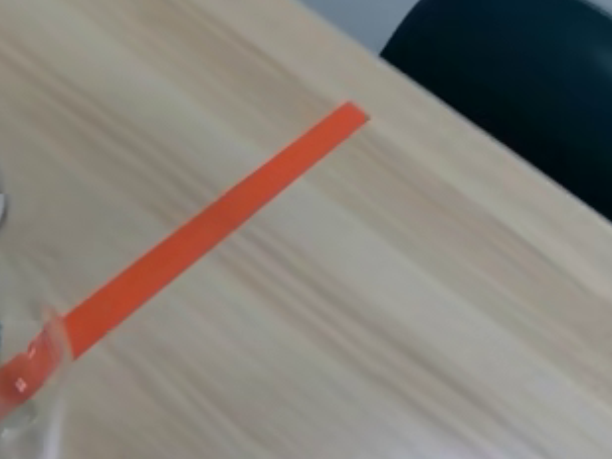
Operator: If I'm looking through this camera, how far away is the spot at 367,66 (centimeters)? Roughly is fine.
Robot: approx. 55cm
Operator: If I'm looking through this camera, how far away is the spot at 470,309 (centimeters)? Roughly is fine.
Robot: approx. 44cm
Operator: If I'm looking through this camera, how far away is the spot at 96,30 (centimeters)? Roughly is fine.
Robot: approx. 49cm
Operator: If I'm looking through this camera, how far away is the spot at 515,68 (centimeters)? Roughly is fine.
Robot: approx. 56cm
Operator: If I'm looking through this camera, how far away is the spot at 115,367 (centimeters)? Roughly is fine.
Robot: approx. 36cm
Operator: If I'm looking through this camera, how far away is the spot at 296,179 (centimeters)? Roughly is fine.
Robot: approx. 46cm
